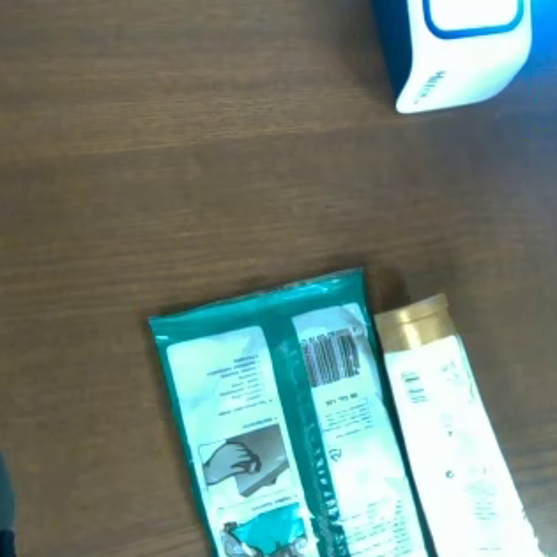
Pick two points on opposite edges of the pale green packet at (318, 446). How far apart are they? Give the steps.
Real size ≈ 12.9 cm
Edge pixels: (192, 477), (392, 429)
Size in pixels = √((392 - 192)² + (477 - 429)²) = 206 px
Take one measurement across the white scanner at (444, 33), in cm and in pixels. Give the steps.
Real size ≈ 10.3 cm
Edge pixels: (379, 33), (531, 33)
Size in pixels = 531 - 379 = 152 px
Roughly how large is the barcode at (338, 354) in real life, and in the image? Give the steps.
Real size ≈ 3.5 cm
Edge pixels: (307, 363), (358, 350)
Size in pixels = √((358 - 307)² + (363 - 350)²) = 53 px
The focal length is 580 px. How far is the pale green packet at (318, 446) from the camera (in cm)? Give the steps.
Distance from the camera = focal length × real size / size in pixels = 580 × 12.9 / 206 = 36.3 cm
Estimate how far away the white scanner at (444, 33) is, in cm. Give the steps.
Distance from the camera = focal length × real size / size in pixels = 580 × 10.3 / 152 = 39.3 cm
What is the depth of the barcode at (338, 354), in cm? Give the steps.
Distance from the camera = focal length × real size / size in pixels = 580 × 3.5 / 53 = 38.3 cm
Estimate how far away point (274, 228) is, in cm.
39.1
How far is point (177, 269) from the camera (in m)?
0.373
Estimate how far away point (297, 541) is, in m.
0.344
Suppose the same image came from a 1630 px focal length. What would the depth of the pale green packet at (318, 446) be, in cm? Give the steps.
Distance from the camera = focal length × real size / size in pixels = 1630 × 12.9 / 206 = 102.1 cm
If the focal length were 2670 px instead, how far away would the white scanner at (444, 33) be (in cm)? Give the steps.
Distance from the camera = focal length × real size / size in pixels = 2670 × 10.3 / 152 = 180.9 cm
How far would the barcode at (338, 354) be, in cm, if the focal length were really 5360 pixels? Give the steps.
Distance from the camera = focal length × real size / size in pixels = 5360 × 3.5 / 53 = 354.0 cm
